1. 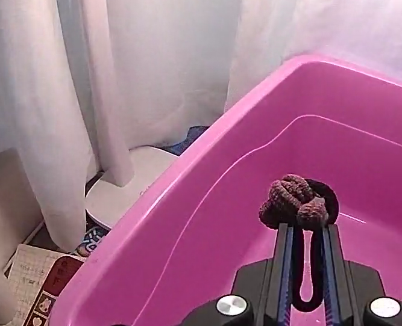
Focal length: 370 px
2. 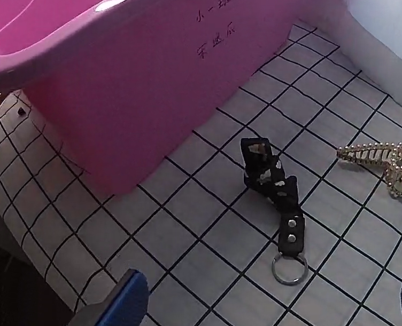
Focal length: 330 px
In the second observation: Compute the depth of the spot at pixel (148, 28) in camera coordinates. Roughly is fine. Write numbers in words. nineteen centimetres
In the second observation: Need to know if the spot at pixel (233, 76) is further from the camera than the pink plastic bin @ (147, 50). yes
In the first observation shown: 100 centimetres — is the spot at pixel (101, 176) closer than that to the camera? yes
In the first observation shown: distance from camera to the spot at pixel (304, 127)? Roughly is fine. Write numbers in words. thirty-nine centimetres
